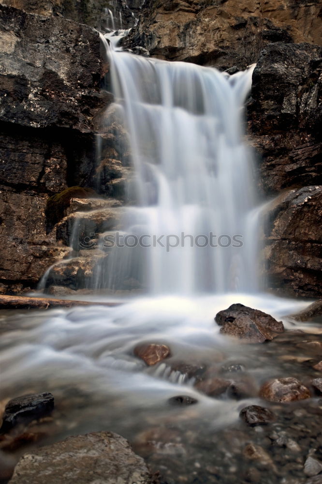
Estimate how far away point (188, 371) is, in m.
3.238
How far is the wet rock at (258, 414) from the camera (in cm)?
235.5
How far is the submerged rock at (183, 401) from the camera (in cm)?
272.4
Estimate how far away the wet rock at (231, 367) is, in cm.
322.3
